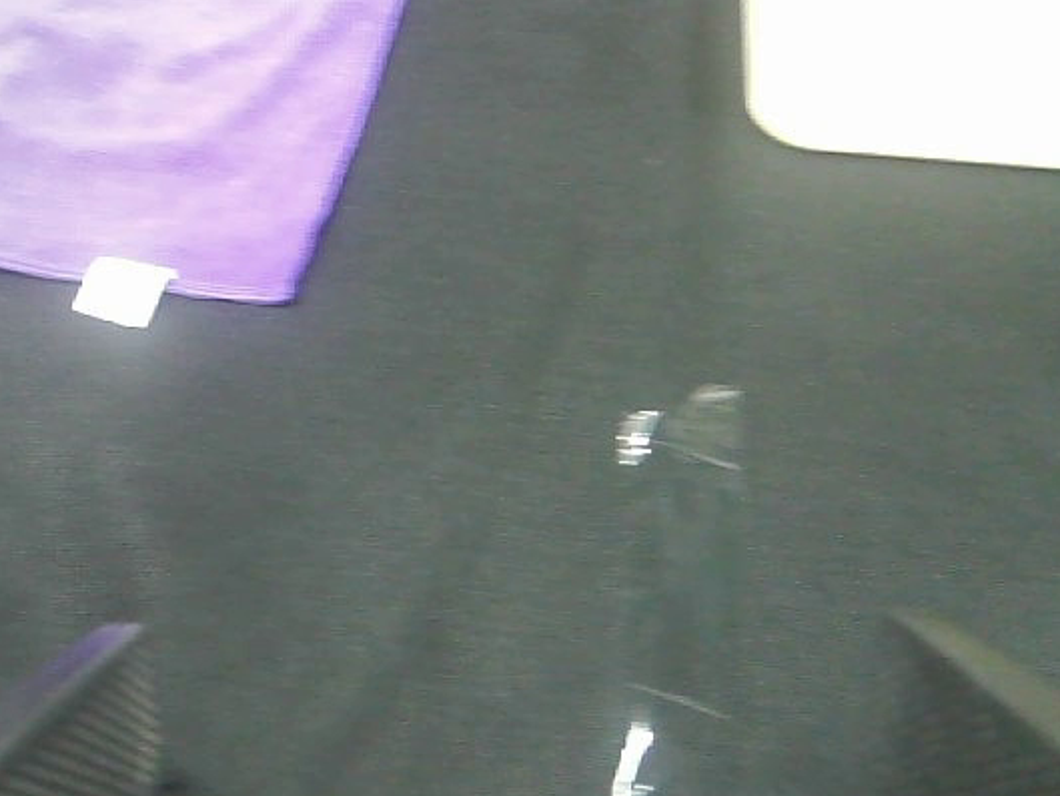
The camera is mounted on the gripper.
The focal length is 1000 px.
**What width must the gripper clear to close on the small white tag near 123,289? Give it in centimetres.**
3.5 cm

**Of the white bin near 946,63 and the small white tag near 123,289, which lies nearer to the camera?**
the small white tag

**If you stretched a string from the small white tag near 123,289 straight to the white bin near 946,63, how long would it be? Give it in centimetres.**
41.1 cm

